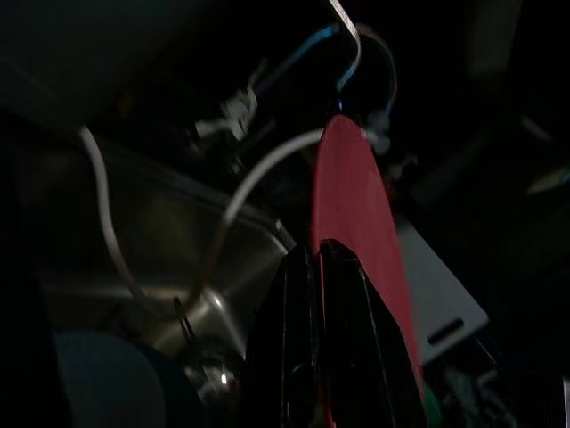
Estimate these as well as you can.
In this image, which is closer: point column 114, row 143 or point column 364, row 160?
point column 364, row 160
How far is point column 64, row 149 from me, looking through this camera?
31.8 centimetres
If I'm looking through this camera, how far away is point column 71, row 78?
26.1 centimetres
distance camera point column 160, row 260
49.7 centimetres
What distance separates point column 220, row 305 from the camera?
63.9 centimetres
